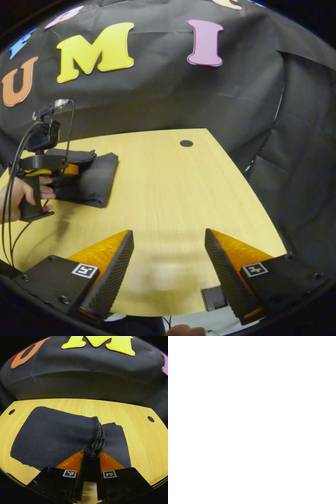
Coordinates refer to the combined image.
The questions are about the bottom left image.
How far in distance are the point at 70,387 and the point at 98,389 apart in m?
0.15

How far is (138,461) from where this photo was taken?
155mm

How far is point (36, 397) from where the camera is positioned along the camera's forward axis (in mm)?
403

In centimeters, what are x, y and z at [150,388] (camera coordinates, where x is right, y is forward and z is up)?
(39.0, 27.8, 22.7)

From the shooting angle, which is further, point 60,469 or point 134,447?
point 134,447

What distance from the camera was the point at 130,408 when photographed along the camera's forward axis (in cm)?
37.3

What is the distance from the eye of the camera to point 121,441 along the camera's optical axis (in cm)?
19.6

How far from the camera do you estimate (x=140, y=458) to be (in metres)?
0.16

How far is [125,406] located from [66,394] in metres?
0.34

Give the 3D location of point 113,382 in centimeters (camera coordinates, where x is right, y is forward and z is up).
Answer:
(13.7, 30.9, 21.4)

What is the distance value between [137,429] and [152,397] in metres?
0.33

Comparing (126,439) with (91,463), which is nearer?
(91,463)

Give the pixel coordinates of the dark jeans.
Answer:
[49,433]

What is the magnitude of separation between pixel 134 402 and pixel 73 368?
42.1 cm

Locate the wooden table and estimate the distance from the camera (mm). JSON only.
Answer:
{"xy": [145, 443], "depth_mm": 202}

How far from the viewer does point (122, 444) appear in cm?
18.8

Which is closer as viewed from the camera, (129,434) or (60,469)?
(60,469)

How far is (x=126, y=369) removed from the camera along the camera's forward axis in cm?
23.1

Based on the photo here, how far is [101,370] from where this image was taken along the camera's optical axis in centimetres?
26.8
